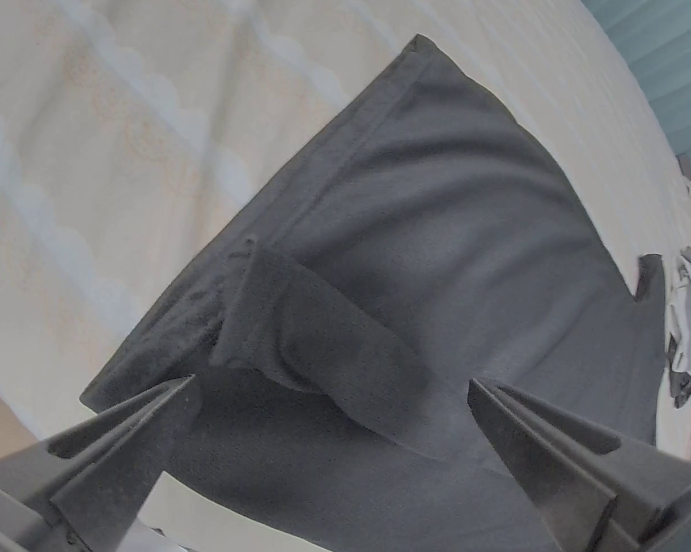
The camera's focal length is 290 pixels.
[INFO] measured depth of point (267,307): 12 centimetres
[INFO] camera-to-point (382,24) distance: 17 centimetres
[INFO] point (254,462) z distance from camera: 11 centimetres
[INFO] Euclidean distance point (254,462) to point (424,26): 31 centimetres
